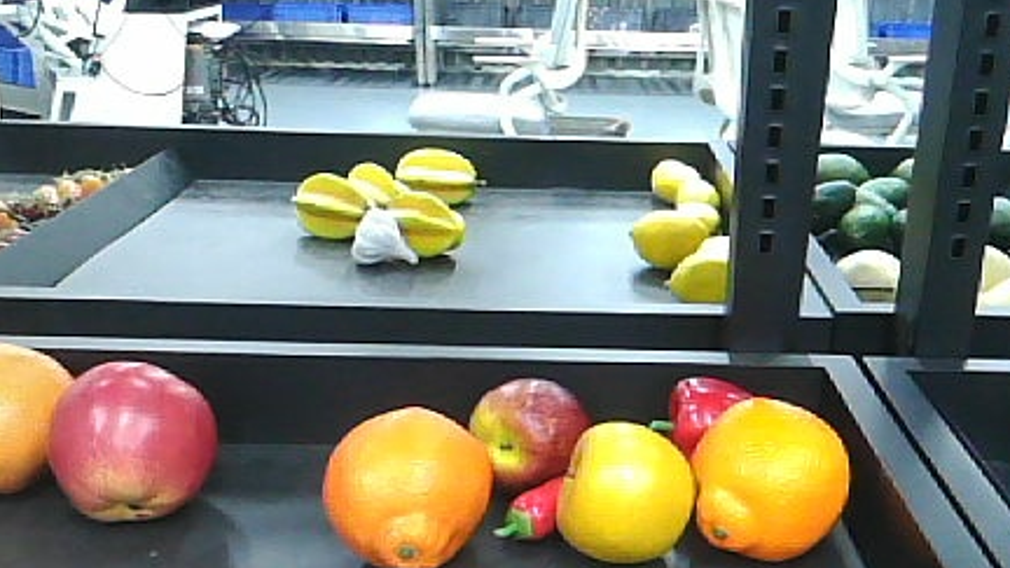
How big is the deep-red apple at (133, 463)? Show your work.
Physical span ≈ 9.4 cm
Endpoints: (133, 363), (133, 520)
Span in pixels = 520 - 363 = 157 px
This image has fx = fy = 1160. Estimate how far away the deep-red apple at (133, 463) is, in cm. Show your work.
Distance = focal length · physical span / span in pixels = 1160 · 9.4 / 157 = 69.5 cm
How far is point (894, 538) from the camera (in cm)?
64.2
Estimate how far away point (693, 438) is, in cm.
73.8
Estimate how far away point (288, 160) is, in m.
1.55
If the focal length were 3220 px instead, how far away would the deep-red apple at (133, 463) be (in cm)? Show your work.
Distance = focal length · physical span / span in pixels = 3220 · 9.4 / 157 = 192.8 cm
